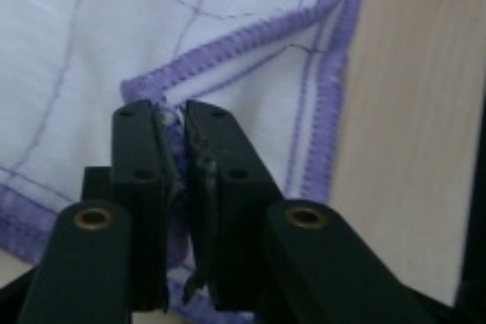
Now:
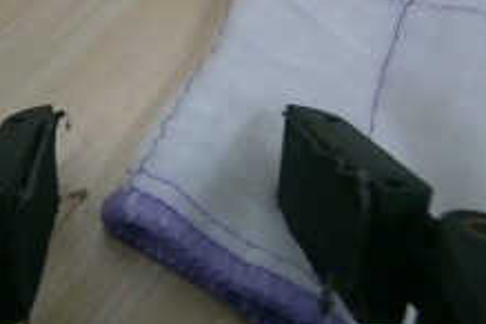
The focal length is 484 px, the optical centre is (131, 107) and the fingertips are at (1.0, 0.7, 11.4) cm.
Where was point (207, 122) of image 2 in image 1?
out of view
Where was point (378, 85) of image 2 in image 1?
[70, 36]
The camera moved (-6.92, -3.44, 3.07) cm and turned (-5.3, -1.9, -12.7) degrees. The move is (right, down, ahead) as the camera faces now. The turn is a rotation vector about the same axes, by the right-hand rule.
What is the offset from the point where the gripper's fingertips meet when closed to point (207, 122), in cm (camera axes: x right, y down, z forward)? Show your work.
Same point in image 1: out of view, so can't triangulate
Depth ≈ 11.7 cm
Right of the camera = (x − centre x) × depth / focal length = (207 − 131) × 11.7 / 484 = 1.8 cm
Down from the camera = (y − centre y) × depth / focal length = (122 − 107) × 11.7 / 484 = 0.4 cm
From the fingertips = (right, down, depth) − fingertips = (1.8, 0.4, 11.7) − (1.0, 0.7, 11.4) = (0.8, -0.3, 0.3) cm
Between the fingers? yes
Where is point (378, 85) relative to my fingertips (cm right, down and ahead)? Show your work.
Same point in image 1: (70, 36)
Lens distortion: small
Corrected for the turn = (70, 36) rotated by (5.3, 1.9, 12.7) degrees = (107, -20)
Disparity in x = 107 − 378 = -271 px
Pixels from centre = 107 − 131 = -24 px
Depth = (focal length × move right − pixels from centre × move ahead) / disparity = (484 × (-6.92) − (-24) × 3.07) / (-271) = (-3349.28 − (-73.68)) / (-271) = -3275.6 / (-271) = 12.1 cm
Right of the camera = (x − centre x) × depth / focal length = (378 − 131) × 12.1 / 484 = 6.2 cm
Down from the camera = (y − centre y) × depth / focal length = (85 − 107) × 12.1 / 484 = -0.5 cm
From the fingertips = (right, down, depth) − fingertips = (6.2, -0.5, 12.1) − (1.0, 0.7, 11.4) = (5.2, -1.2, 0.7) cm
Between the fingers? no
